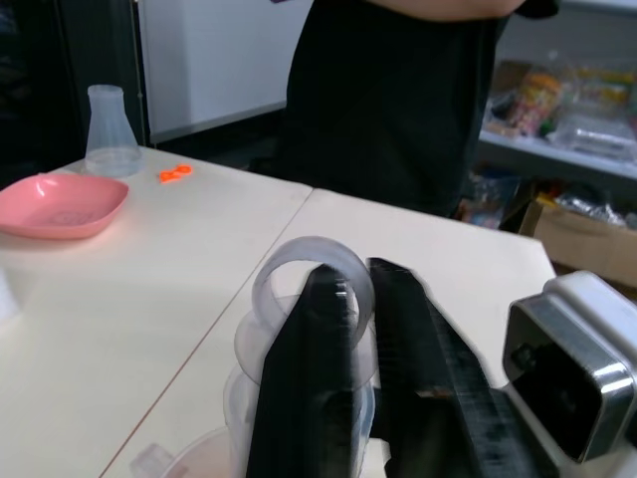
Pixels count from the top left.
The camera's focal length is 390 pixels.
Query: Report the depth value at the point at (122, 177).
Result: 62.1 cm.
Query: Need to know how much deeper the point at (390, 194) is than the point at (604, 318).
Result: 64.4 cm.
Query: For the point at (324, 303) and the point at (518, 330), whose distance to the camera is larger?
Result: The point at (518, 330).
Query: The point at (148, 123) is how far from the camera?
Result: 100.4 cm.
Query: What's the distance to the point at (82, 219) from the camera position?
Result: 50.5 cm.
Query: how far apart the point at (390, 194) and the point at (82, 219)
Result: 51.7 cm.
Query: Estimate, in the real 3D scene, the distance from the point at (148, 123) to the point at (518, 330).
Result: 105.7 cm.
